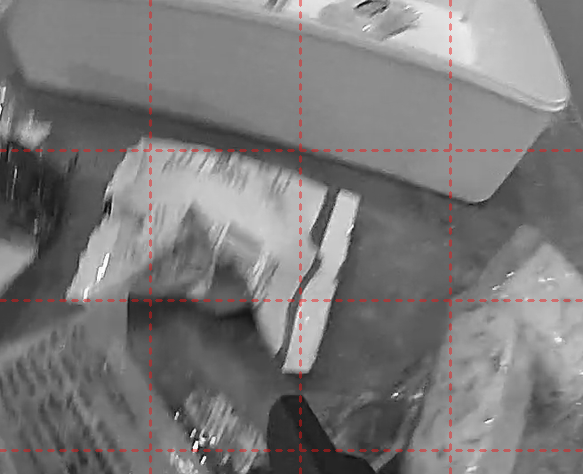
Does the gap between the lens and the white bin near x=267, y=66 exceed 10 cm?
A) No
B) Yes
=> B) Yes
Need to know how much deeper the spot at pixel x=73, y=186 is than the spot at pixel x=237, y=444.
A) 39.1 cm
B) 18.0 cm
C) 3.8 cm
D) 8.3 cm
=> D) 8.3 cm
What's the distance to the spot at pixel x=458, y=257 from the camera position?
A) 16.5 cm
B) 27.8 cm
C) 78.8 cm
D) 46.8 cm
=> B) 27.8 cm
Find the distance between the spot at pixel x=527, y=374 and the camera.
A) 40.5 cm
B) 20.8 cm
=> B) 20.8 cm
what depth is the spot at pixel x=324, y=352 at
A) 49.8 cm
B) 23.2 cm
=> B) 23.2 cm
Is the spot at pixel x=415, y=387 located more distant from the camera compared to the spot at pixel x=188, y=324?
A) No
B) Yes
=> A) No
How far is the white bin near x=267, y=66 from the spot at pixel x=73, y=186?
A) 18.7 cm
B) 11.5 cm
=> B) 11.5 cm
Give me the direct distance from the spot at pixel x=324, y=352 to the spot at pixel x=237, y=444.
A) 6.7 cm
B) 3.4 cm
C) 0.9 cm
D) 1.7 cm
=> A) 6.7 cm
